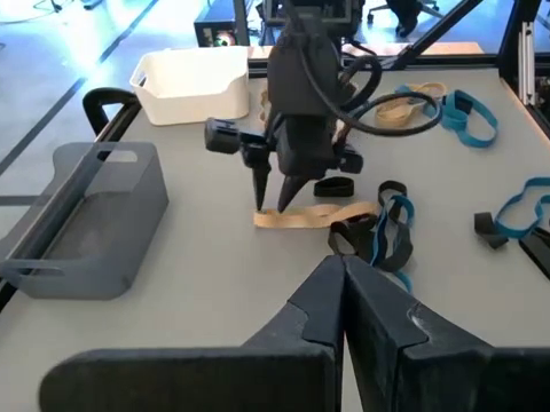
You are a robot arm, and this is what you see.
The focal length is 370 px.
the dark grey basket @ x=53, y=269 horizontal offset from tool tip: 25.9 centimeters left
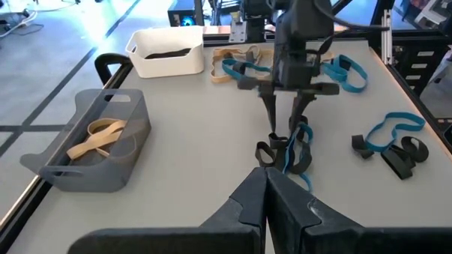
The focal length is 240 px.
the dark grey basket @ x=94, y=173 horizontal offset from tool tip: 23.4 centimeters left
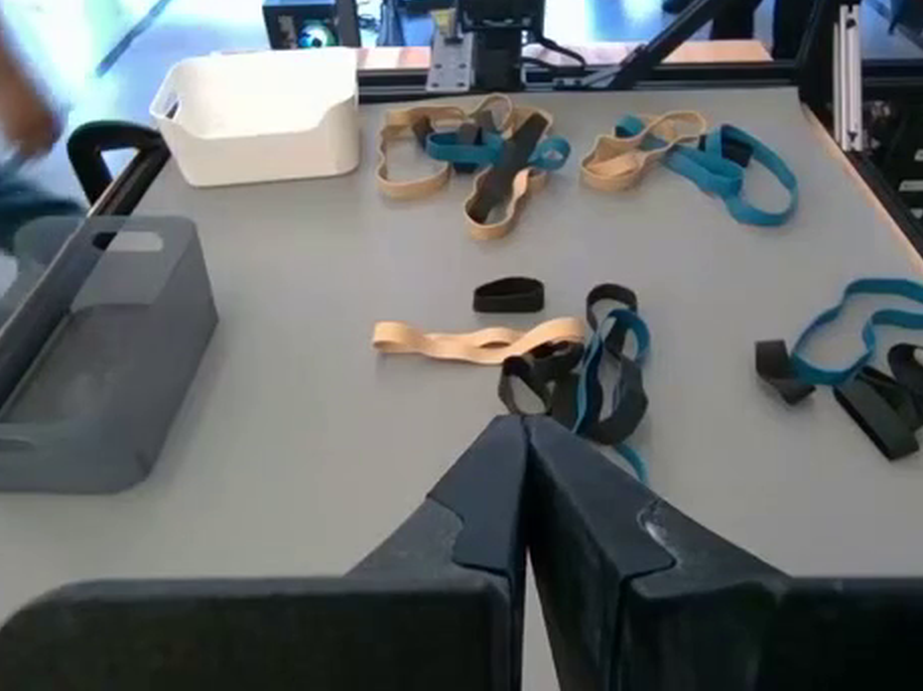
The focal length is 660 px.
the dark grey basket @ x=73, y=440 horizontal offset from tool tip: 22.9 centimeters left
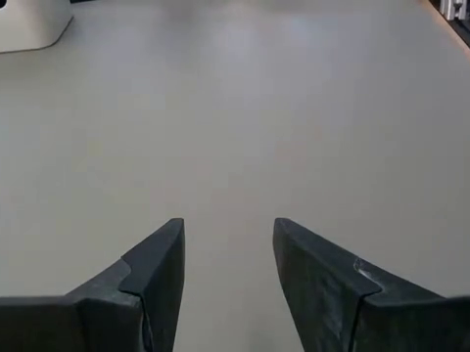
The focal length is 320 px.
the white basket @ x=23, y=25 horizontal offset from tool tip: 23.7 centimeters left
